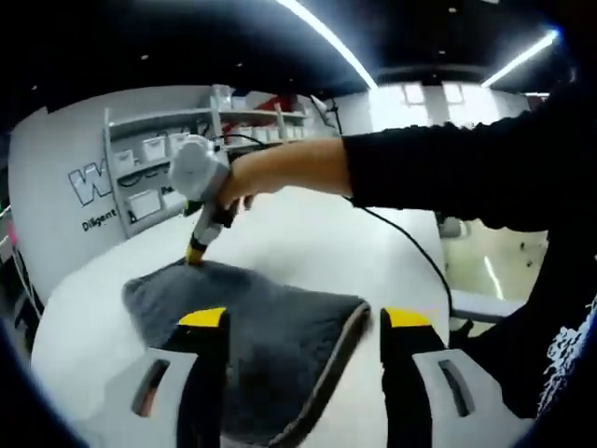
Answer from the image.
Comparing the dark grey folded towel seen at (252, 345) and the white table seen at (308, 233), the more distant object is the white table.
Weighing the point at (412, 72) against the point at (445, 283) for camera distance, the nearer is the point at (445, 283).
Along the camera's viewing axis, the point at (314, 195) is 0.74 m out.
